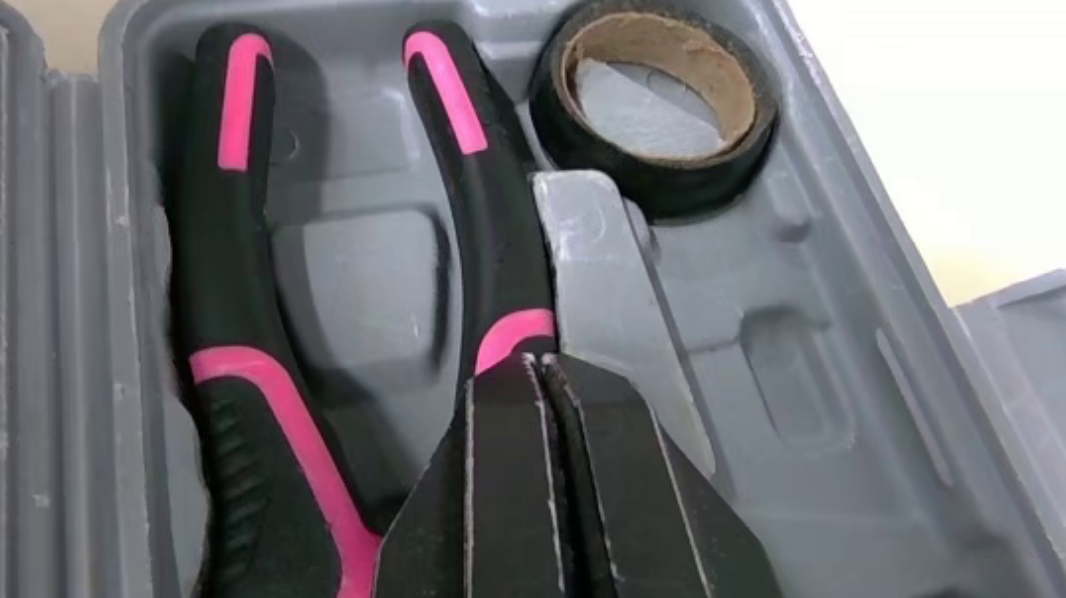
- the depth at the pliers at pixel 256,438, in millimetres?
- 94 mm
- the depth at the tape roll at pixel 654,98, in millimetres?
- 134 mm
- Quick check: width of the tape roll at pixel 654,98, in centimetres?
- 4.0 cm
